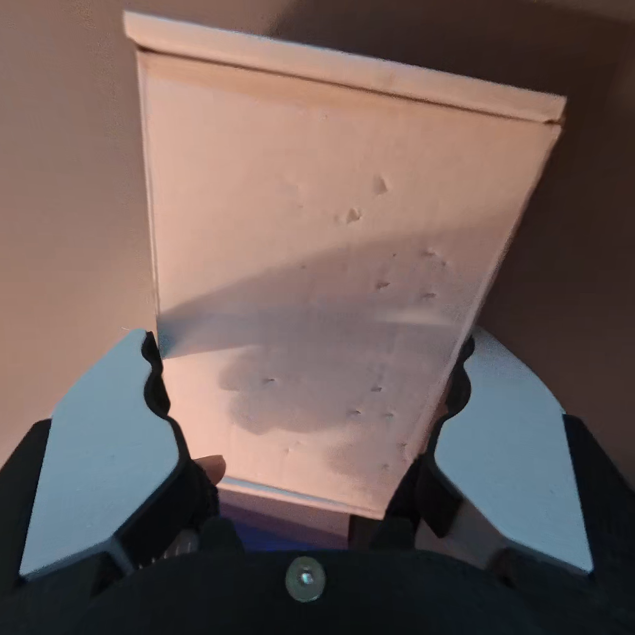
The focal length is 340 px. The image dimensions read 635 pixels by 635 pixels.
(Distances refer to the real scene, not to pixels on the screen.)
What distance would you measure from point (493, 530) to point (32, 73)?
0.24 metres

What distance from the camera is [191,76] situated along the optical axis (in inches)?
3.34

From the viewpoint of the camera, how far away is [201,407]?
0.13m

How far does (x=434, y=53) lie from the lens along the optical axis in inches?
5.07

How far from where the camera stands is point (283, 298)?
0.353 ft

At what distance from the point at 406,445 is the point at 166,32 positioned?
5.54 inches

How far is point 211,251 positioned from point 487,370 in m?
0.09

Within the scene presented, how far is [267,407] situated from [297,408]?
12 millimetres

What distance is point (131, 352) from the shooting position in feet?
0.33

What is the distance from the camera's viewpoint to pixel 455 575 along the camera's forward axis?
47mm

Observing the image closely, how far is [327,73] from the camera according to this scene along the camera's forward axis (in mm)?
82

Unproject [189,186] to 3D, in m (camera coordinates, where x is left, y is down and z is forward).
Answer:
(0.035, -0.035, 0.096)

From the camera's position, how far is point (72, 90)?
16.0cm

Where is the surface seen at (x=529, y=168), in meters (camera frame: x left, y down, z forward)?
(-0.051, -0.035, 0.087)

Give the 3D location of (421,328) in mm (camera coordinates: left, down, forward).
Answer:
(-32, 4, 108)

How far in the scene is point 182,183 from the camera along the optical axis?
0.10m

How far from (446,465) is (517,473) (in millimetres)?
14
